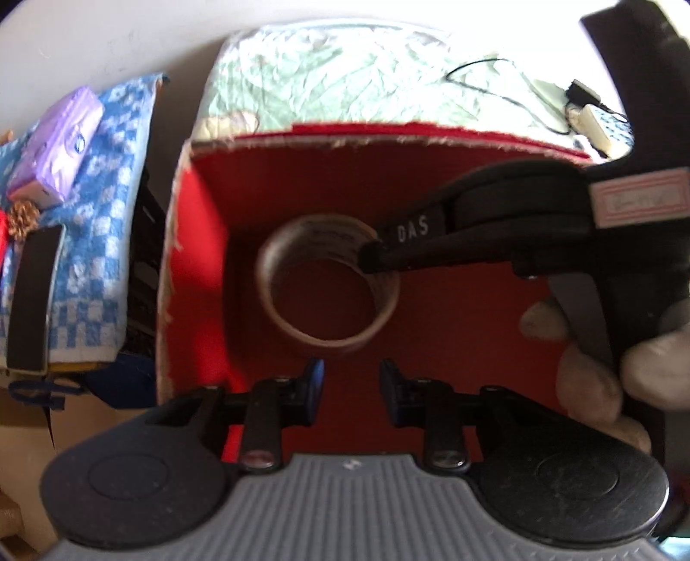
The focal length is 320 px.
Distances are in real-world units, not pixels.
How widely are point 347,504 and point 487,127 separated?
41.3 centimetres

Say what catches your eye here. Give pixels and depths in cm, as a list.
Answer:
- tape roll (327, 284): 23.8 cm

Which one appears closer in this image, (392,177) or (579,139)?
(392,177)

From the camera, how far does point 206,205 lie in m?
0.148

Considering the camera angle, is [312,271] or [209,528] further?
[312,271]

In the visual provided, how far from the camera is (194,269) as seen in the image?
131 millimetres

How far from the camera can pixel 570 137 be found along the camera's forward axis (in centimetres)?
37.3

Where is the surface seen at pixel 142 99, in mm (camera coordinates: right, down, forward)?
(-299, -262, 316)

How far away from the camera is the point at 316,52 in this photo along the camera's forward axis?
14.05 inches

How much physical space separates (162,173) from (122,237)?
0.463 meters

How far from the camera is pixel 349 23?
384 mm

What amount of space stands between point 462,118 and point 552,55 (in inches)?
16.48

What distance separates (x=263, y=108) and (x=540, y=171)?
0.331m

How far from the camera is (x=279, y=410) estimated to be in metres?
0.081

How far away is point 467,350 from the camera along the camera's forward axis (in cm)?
23.9

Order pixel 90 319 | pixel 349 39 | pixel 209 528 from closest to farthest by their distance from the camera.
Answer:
pixel 209 528
pixel 90 319
pixel 349 39

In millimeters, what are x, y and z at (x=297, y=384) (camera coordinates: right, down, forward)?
(-19, 32, 101)

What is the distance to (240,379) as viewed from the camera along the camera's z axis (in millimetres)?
194
